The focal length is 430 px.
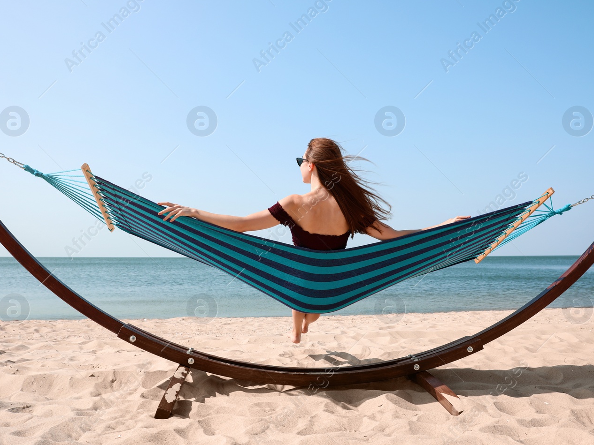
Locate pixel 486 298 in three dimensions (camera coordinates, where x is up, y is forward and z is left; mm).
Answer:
(-1871, 10579, -4653)

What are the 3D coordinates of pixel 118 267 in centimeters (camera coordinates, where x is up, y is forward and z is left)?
(-225, 2123, 885)

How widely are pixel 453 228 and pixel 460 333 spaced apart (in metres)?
2.14

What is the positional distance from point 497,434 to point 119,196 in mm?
2103

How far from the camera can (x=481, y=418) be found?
77.6 inches

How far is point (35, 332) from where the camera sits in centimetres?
432

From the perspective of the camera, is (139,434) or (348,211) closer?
(139,434)

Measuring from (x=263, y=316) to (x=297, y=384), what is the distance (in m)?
4.94

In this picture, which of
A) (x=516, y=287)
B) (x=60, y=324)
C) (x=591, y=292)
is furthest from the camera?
(x=516, y=287)

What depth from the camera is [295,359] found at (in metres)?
3.20

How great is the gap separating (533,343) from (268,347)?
85.3 inches

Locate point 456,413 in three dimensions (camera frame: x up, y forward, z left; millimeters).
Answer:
(-914, 2065, -763)

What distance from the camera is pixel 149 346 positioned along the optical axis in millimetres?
2350

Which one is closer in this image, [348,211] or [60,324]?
[348,211]

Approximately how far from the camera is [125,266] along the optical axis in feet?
73.4

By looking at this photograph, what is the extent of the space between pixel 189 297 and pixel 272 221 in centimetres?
922

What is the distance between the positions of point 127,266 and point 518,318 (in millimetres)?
22832

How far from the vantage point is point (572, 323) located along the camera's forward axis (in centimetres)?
460

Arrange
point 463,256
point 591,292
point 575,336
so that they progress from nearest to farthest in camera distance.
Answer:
1. point 463,256
2. point 575,336
3. point 591,292

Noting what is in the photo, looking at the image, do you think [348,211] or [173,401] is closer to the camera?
[173,401]

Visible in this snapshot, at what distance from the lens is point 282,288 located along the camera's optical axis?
243cm

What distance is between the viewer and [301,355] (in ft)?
10.8

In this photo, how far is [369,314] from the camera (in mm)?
7624
